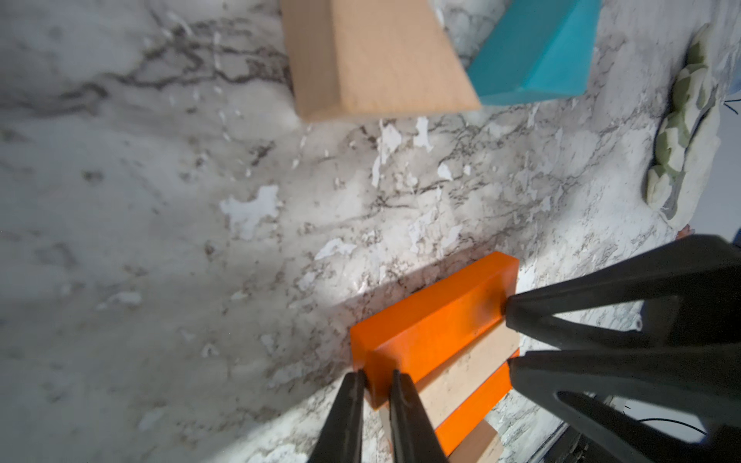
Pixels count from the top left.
[request] Ignore everything else; how wide is the long orange bar at (x=415, y=333)?
[reply] 3.1cm
[request] Estimate the distance between the camera and the long orange bar at (x=415, y=333).
[reply] 9.7cm
[request] How far away from the viewer does the teal triangle at (x=531, y=65) sit?
[reply] 7.7cm
